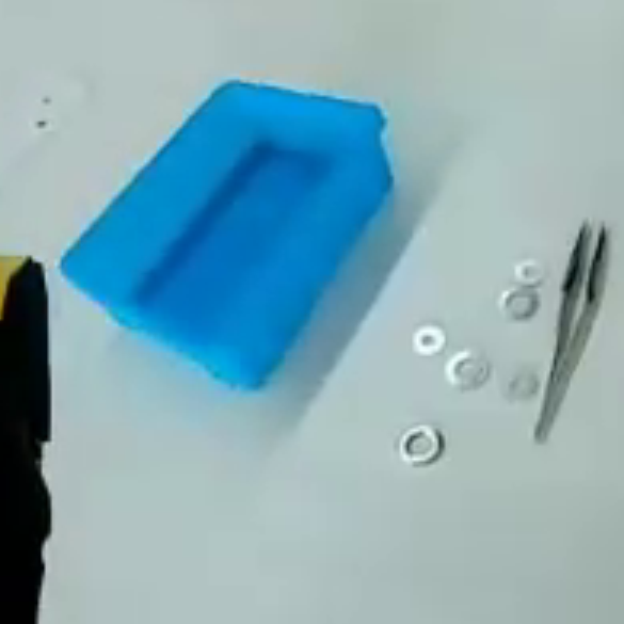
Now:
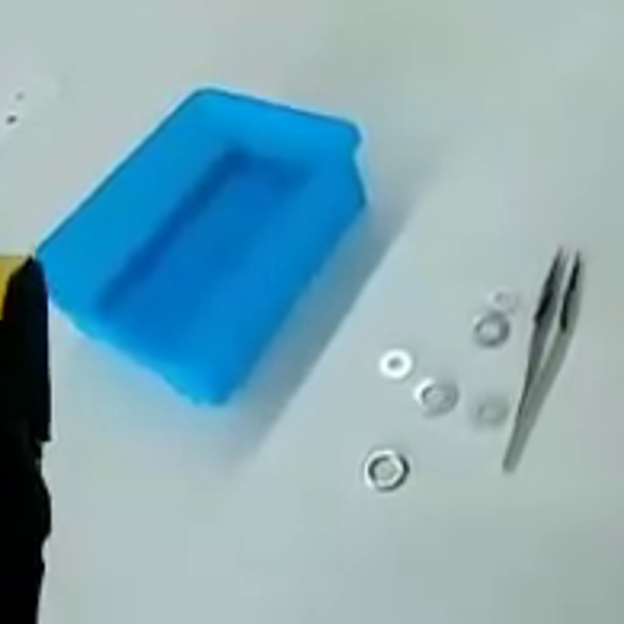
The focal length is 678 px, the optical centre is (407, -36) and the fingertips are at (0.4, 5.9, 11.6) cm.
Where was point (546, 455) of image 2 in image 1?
[576, 426]
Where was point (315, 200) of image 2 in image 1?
[342, 185]
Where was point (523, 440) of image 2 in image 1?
[554, 410]
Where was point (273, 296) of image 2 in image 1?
[305, 280]
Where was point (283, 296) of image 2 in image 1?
[315, 280]
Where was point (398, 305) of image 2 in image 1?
[428, 283]
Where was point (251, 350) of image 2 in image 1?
[285, 334]
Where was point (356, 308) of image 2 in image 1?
[387, 288]
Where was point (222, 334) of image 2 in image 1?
[256, 319]
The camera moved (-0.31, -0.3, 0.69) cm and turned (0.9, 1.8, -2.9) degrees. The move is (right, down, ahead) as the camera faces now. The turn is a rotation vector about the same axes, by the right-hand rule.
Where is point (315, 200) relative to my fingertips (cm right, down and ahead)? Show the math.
Match in image 1: (342, 185)
Lens distortion: too large to triangulate
Estimated depth ~ 32.3 cm
Right of the camera ~ -4.6 cm
Down from the camera ~ 11.8 cm
Offset = (right, down, depth) - fingertips = (-4.6, 11.8, 32.3) - (0.4, 5.9, 11.6) = (-5.0, 5.9, 20.7) cm
Would closing now pinch that exact spot? no
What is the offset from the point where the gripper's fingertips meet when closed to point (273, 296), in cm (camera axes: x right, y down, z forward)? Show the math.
Match in image 1: (305, 280)
Lens distortion: too large to triangulate
Estimated depth ~ 29.4 cm
Right of the camera ~ -6.5 cm
Down from the camera ~ 15.9 cm
Offset = (right, down, depth) - fingertips = (-6.5, 15.9, 29.4) - (0.4, 5.9, 11.6) = (-6.9, 10.0, 17.8) cm
Would closing now pinch that exact spot? no
